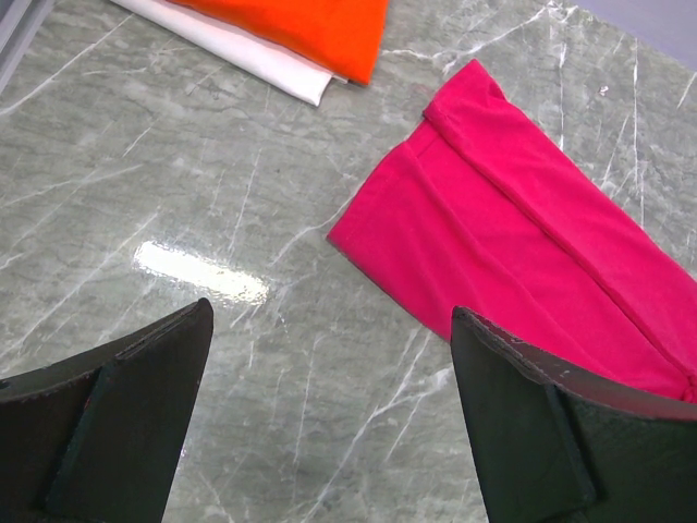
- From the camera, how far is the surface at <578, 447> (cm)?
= 6.7
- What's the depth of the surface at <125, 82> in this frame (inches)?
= 13.1
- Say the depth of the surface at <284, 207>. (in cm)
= 34.9
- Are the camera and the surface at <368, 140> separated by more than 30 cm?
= yes
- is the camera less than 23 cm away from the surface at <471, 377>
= yes
